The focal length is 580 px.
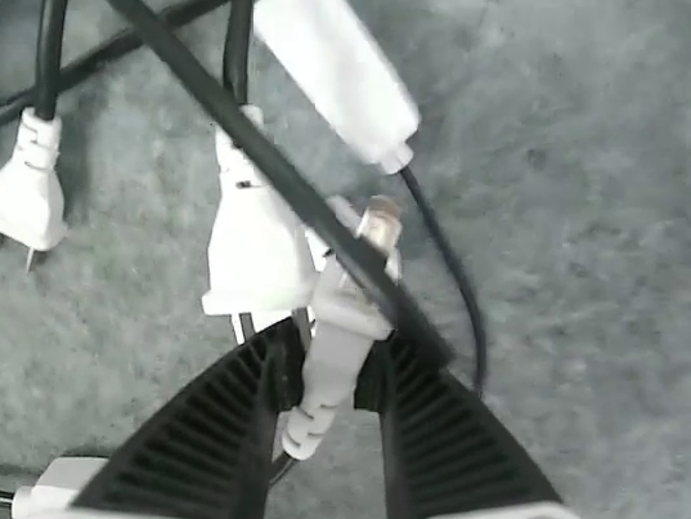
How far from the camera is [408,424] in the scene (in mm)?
101

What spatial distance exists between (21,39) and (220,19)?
57 mm

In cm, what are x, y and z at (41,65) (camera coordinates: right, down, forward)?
(-8.2, -5.2, 15.9)

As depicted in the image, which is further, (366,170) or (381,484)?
(381,484)

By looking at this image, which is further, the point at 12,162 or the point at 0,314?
the point at 0,314

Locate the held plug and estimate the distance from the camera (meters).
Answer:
(341,340), 0.118 meters

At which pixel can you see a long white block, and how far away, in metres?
(332, 61), 0.145 metres

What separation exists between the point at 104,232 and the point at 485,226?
12.2 cm

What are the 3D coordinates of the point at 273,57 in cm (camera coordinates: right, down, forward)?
(-2.1, -5.9, 17.0)

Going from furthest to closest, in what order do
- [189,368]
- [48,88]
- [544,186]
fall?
[189,368], [544,186], [48,88]

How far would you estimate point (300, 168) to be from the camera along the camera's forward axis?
18.1 centimetres

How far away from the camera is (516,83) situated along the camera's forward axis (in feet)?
0.563

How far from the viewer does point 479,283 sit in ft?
0.634

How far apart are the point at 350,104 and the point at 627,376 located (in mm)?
140

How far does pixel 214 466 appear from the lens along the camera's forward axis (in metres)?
0.091

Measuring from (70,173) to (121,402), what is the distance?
0.081 m

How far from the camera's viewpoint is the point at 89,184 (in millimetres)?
183

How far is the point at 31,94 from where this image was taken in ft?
0.559

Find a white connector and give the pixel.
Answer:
[256,249]

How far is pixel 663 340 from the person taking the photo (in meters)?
0.200
